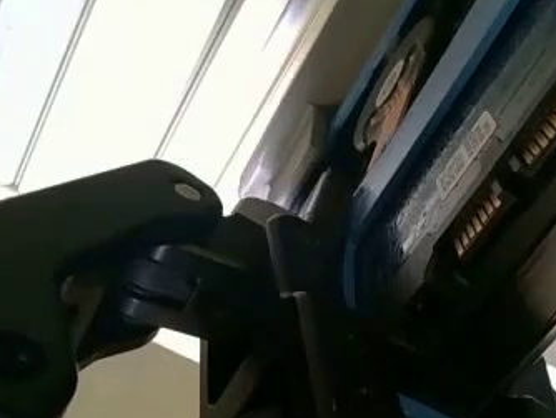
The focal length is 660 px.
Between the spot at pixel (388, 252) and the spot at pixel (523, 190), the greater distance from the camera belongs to the spot at pixel (388, 252).
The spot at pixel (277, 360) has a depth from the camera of 3.7 inches.
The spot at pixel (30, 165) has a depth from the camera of 10.1 inches.
